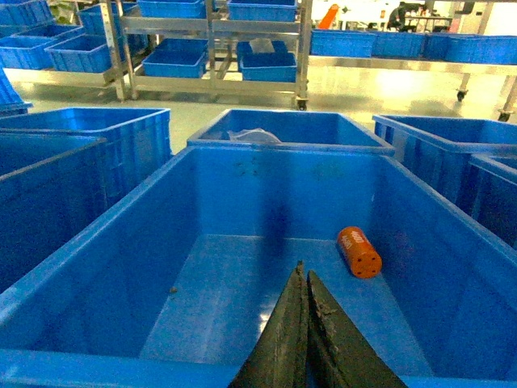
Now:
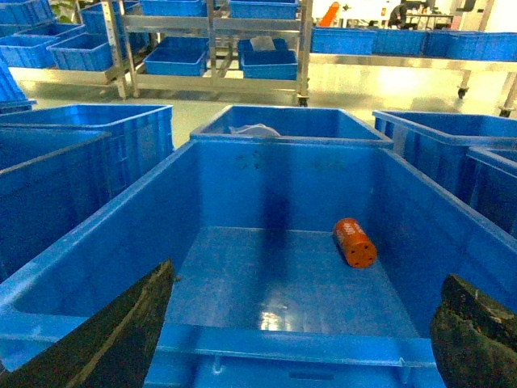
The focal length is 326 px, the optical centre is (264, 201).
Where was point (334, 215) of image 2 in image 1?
[336, 223]
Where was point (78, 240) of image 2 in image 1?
[65, 260]
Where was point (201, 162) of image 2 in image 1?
[198, 168]
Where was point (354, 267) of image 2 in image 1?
[358, 278]
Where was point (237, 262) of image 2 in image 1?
[235, 272]
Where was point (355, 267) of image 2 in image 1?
[360, 277]
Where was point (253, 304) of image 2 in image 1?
[250, 317]
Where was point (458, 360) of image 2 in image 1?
on the gripper
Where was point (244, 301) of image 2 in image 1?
[242, 315]
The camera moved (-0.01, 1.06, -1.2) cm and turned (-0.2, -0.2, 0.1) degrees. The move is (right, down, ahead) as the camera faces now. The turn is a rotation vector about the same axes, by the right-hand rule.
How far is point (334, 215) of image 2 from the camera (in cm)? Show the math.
Same point in image 1: (336, 223)
Lens distortion: small
Without the rotation = (336, 223) rotated by (0.2, 0.2, -0.1) degrees = (337, 222)
Shift in y = 222 − 215 = 7 px, too small to triangulate
Depth ≈ 56.0 cm
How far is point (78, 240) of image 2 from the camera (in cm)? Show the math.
Same point in image 1: (65, 260)
Lens distortion: small
Without the rotation = (65, 260) rotated by (0.2, 0.2, -0.1) degrees = (67, 259)
Shift in y = 259 − 240 = 19 px
Pixels from centre = 259 − 201 = 58 px
Depth = (focal length × move down − pixels from centre × move ahead) / shift = (326 × 1.06 − 58 × (-1.2)) / 19 = (345.56 − (-69.6)) / 19 = 415.16 / 19 = 21.9 cm
